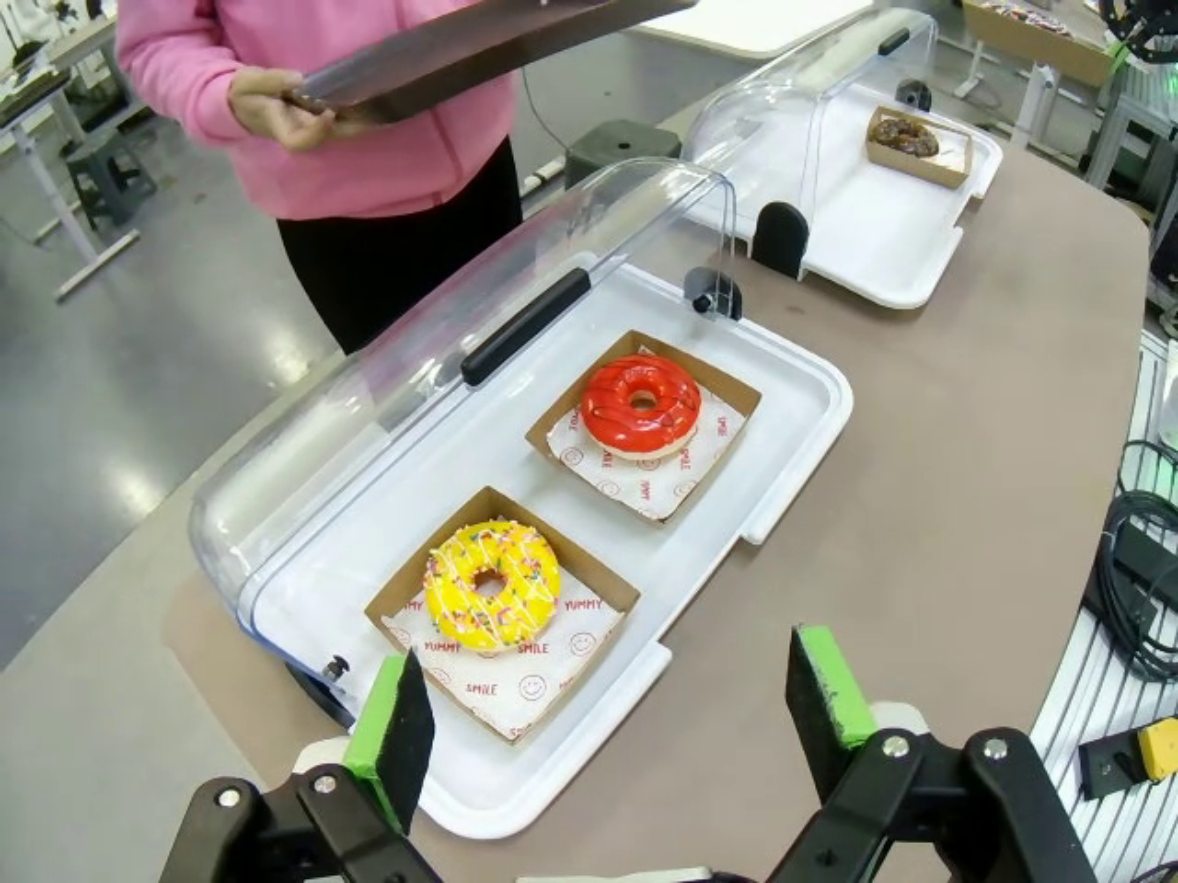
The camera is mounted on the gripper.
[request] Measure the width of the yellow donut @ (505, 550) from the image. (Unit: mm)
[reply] 91 mm
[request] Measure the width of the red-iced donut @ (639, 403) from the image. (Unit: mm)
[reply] 89 mm
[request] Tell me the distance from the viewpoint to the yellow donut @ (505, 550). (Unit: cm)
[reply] 44.4 cm
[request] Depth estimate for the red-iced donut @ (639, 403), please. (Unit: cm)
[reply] 51.9 cm
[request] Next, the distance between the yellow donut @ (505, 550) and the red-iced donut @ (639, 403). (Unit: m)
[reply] 0.160 m
